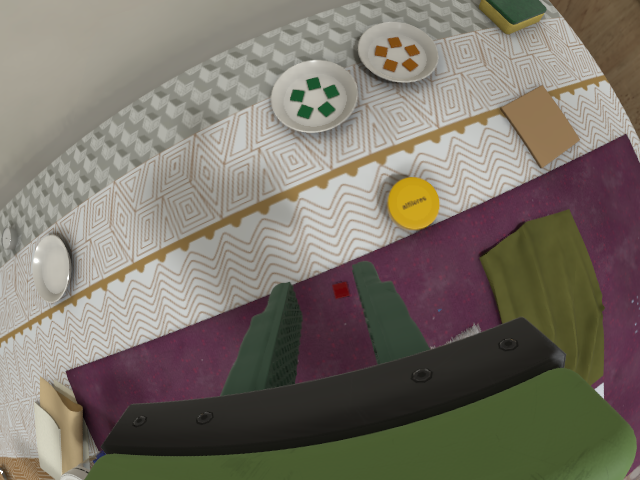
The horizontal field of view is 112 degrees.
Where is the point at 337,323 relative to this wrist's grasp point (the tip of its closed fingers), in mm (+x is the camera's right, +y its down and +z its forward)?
(14, 57, 148)

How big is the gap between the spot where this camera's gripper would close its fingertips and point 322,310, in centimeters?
15.7

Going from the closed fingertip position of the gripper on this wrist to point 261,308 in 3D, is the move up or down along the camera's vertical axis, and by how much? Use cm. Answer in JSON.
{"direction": "down", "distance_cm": 4.4}

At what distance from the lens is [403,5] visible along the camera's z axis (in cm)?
36.7

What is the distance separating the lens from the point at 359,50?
1.136 ft

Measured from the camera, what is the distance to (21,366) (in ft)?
1.220

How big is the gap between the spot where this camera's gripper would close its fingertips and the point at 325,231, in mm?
166

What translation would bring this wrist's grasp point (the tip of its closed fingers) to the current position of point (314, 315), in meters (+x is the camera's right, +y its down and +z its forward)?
(-0.009, 0.049, 0.151)

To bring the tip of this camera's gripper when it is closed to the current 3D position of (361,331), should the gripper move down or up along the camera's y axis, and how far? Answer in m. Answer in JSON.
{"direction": "down", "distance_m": 0.066}

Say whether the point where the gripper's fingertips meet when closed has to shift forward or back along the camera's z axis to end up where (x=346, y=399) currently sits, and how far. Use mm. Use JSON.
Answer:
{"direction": "back", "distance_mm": 121}

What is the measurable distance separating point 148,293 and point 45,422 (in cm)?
35.4

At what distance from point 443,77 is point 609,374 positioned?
17.76 inches

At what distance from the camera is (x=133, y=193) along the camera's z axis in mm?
374

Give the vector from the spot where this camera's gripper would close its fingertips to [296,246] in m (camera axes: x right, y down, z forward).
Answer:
(-0.029, -0.023, 0.163)

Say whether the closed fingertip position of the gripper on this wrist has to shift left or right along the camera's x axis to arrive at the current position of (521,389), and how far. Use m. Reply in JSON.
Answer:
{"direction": "right", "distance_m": 0.033}

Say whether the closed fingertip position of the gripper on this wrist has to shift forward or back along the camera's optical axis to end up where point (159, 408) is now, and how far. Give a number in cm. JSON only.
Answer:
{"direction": "back", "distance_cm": 11.2}

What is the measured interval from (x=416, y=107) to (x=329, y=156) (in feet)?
0.395

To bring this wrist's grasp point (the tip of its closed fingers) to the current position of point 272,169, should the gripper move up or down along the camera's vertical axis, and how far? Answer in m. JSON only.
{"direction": "up", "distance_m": 0.109}

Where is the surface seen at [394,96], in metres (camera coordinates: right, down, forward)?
(0.088, -0.170, 0.353)

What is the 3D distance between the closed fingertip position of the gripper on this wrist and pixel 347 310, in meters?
0.156
